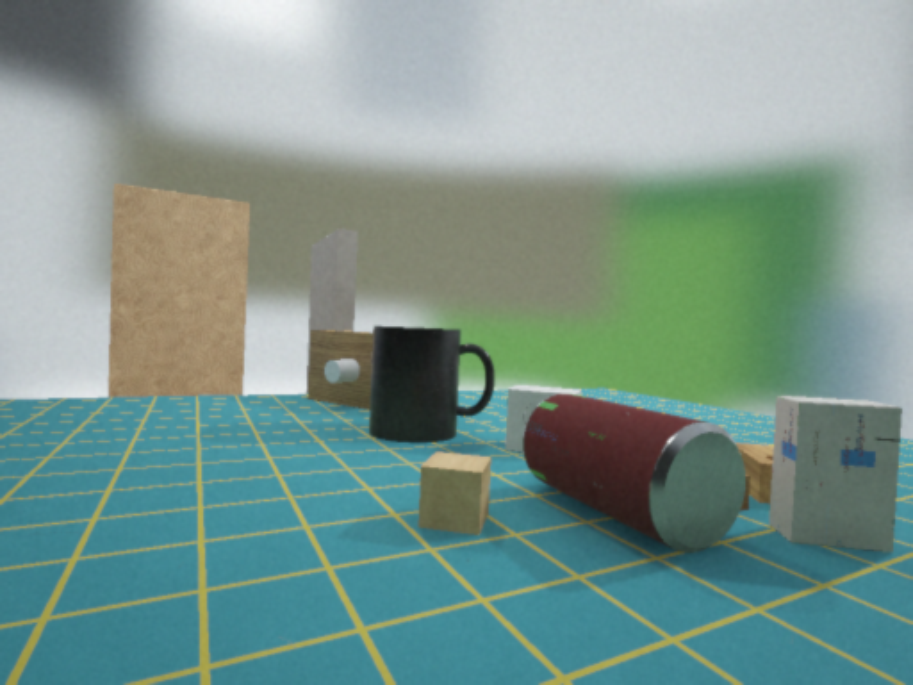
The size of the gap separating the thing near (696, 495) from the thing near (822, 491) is 30 millimeters.
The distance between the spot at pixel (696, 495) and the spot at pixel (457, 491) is 119 millimeters.
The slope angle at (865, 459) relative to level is 90 deg.
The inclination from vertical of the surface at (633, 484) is 2 deg.
